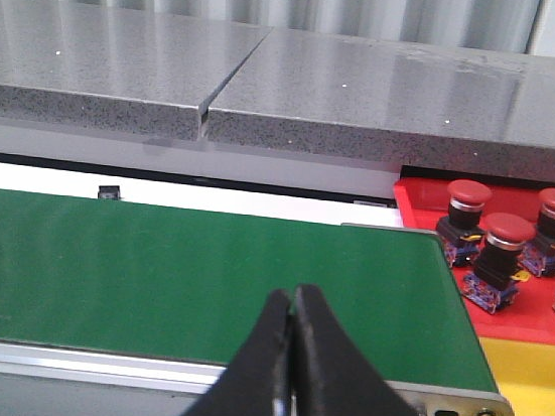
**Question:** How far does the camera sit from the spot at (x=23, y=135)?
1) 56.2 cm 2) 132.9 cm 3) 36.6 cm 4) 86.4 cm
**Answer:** 1)

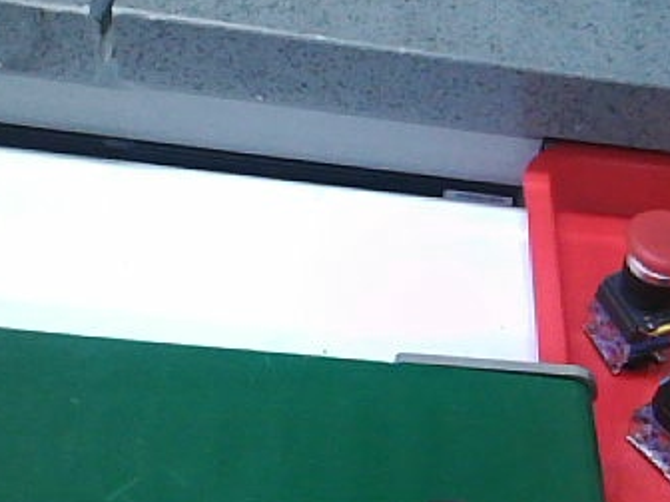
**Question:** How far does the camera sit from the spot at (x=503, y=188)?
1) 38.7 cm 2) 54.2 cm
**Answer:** 2)

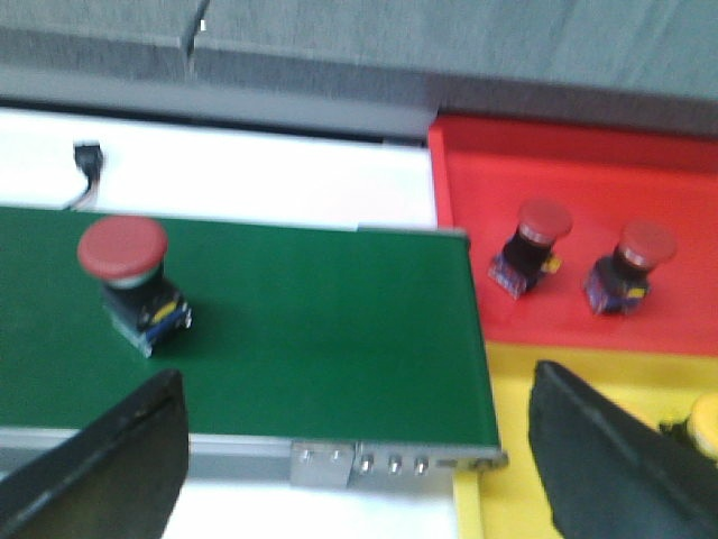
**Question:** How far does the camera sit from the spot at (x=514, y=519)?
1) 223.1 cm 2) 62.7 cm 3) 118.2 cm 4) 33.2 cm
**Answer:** 4)

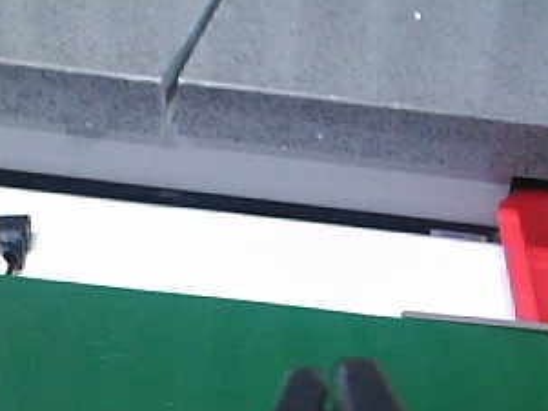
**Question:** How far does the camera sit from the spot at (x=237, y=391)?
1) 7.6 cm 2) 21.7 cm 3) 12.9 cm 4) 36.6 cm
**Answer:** 4)

